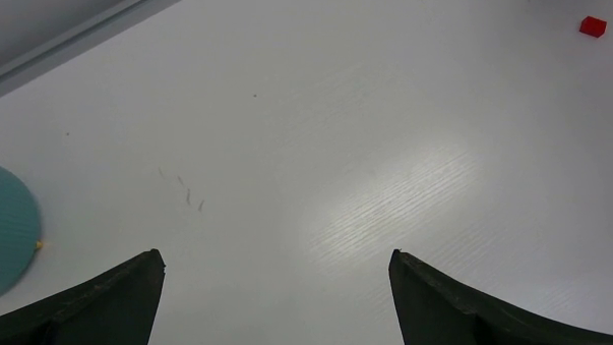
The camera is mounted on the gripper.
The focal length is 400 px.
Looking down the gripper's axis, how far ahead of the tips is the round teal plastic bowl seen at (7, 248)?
About 0.126 m
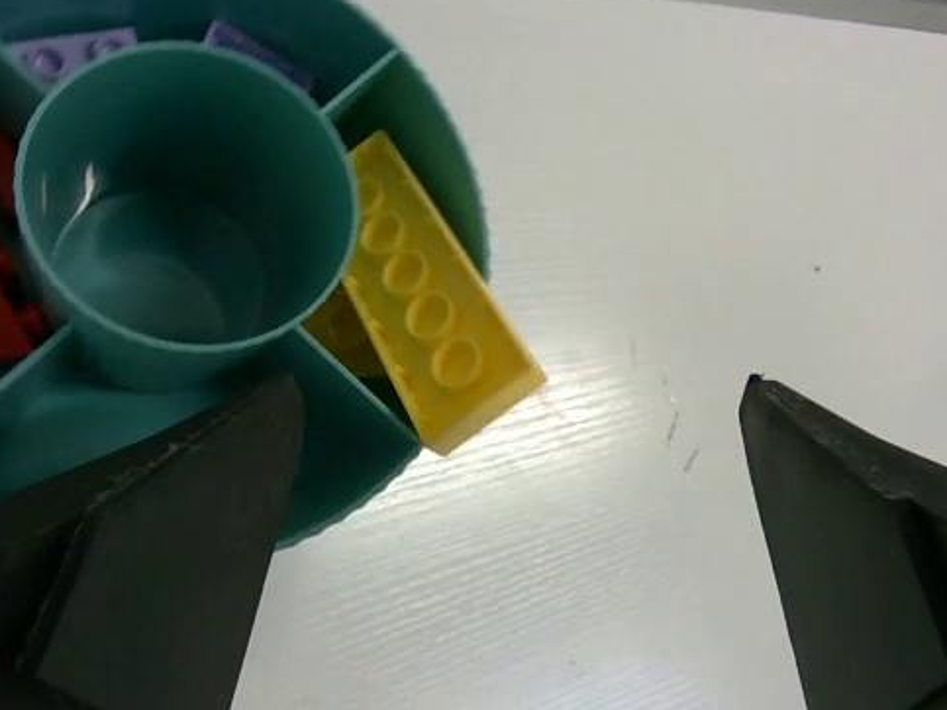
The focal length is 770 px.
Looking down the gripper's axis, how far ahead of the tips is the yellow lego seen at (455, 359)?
About 0.030 m
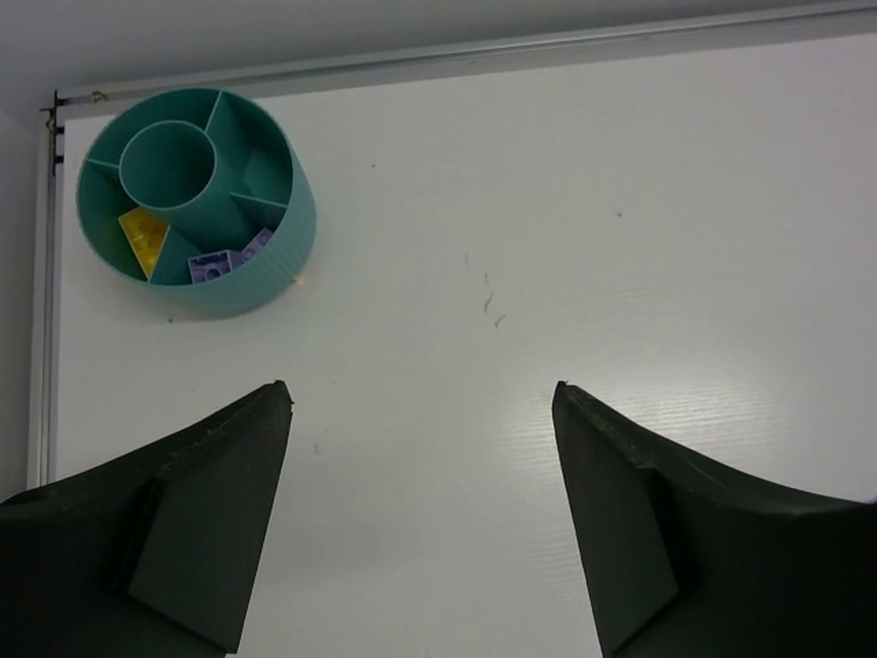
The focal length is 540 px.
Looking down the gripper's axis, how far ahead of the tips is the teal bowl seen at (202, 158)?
About 0.259 m
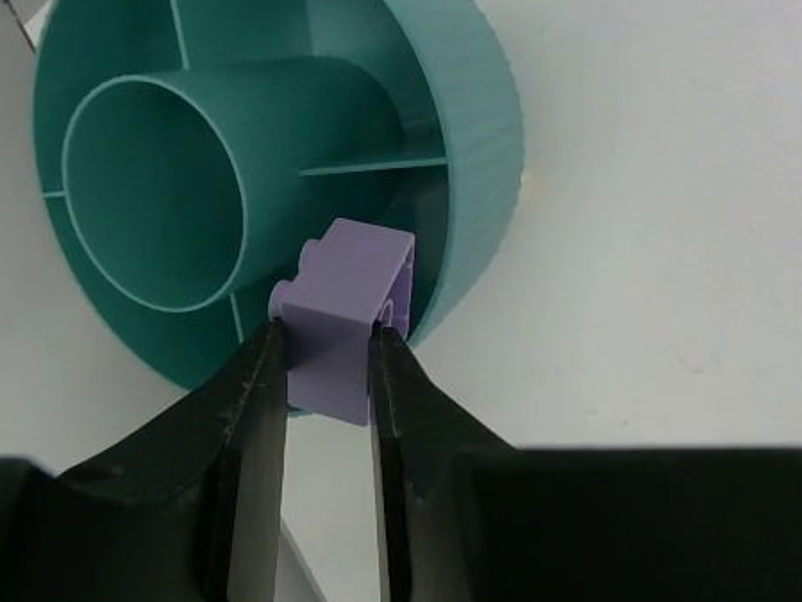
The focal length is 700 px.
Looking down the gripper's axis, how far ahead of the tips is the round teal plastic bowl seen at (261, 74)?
About 0.085 m
